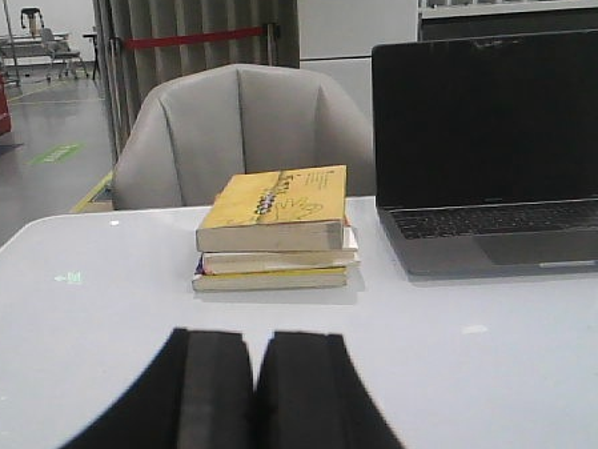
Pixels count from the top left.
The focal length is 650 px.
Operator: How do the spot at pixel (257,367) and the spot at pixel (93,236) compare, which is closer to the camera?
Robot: The spot at pixel (257,367), by the look of it.
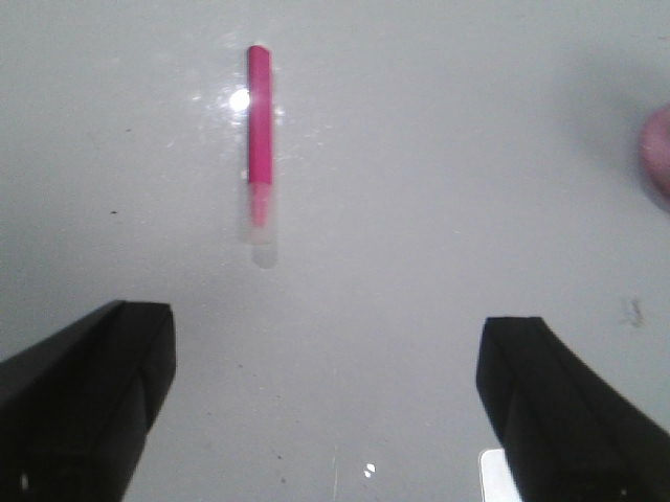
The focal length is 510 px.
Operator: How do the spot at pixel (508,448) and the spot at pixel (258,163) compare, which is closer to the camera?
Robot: The spot at pixel (508,448), by the look of it.
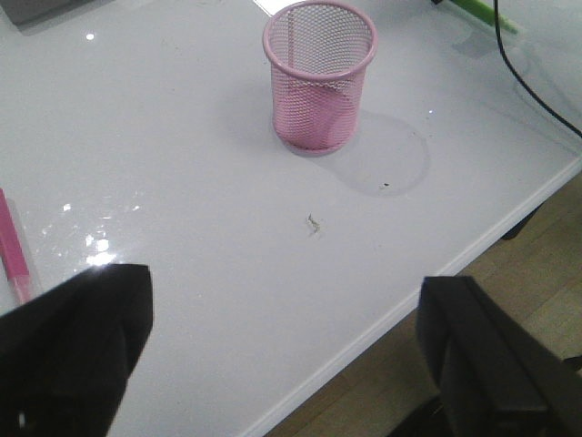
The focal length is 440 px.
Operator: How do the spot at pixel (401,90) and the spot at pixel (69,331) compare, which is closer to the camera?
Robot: The spot at pixel (69,331), by the look of it.
